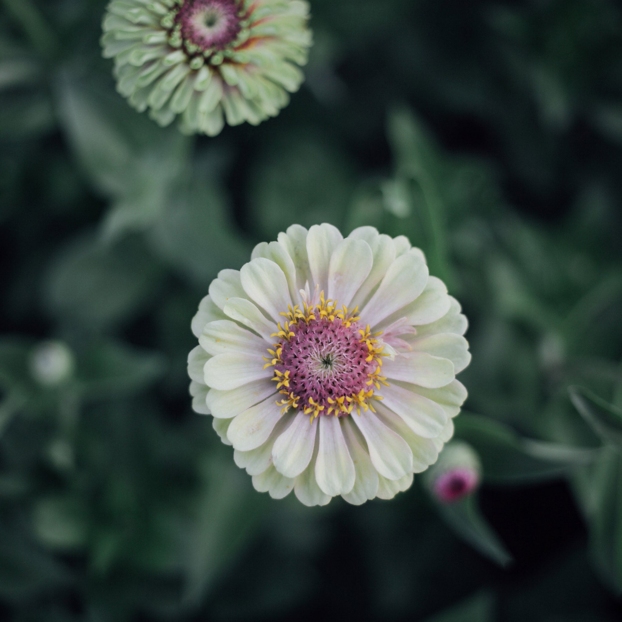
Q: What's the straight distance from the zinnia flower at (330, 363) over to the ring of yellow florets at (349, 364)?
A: 0.005 m
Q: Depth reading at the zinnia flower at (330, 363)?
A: 0.213 m
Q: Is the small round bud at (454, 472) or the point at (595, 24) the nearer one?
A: The small round bud at (454, 472)
